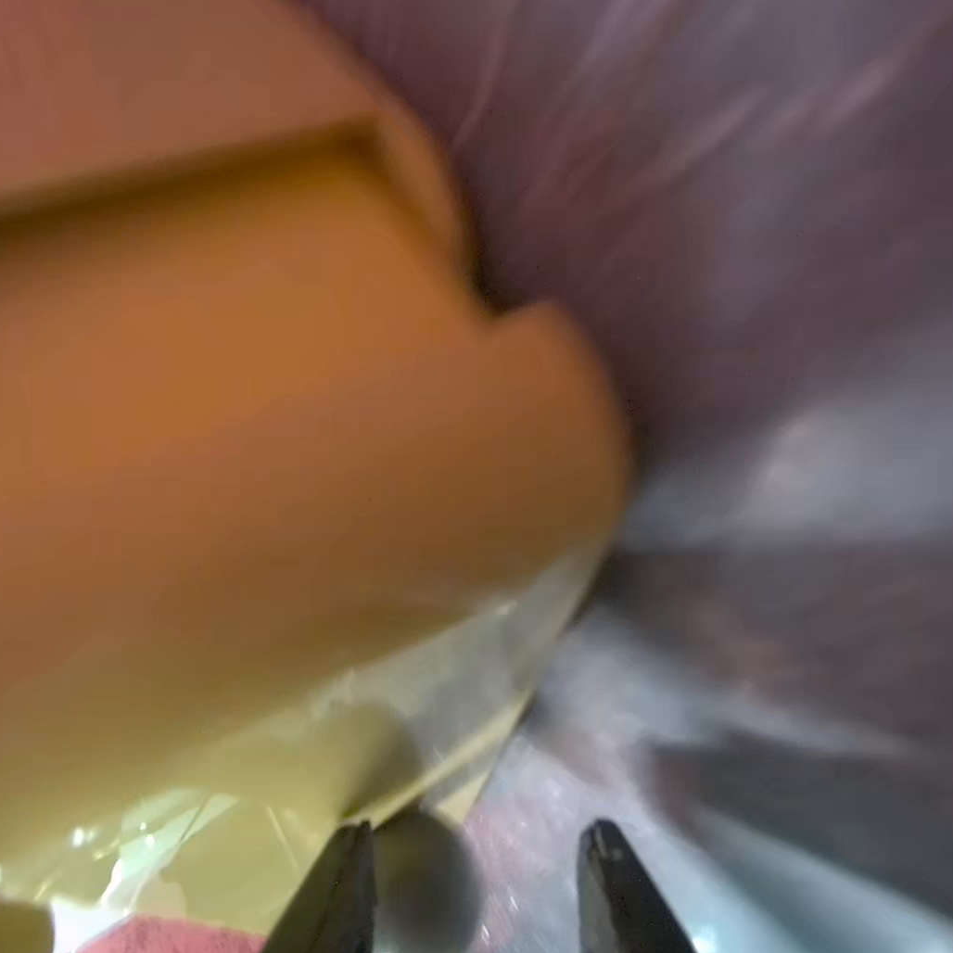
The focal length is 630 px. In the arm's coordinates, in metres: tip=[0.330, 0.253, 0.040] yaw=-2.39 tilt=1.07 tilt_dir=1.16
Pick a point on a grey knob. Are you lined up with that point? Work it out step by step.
Grey knob: pixel (425, 900)
Going straight down, the gripper lands at: (469, 862)
Offset right in the image ≈ 0.000 m
Offset up in the image ≈ -0.004 m
Image right, in the arm's axes = (cos(yaw), sin(yaw)) = (cos(-2.39), sin(-2.39)) = (-0.731, -0.683)
Image up, in the arm's axes = (-sin(yaw), cos(yaw)) = (0.683, -0.731)
Move = offset right * image right + offset up * image up = 0.000 * (-0.731, -0.683) + (-0.004) * (0.683, -0.731) = (-0.003, 0.003) m
Goal = tip + move = (0.330, 0.253) + (-0.003, 0.003) = (0.327, 0.256) m
Distance to move = sqrt((-0.003)^2 + 0.003^2) = 0.004 m
Lined up (within 0.02 m)? 0.004 < 0.02, so yes
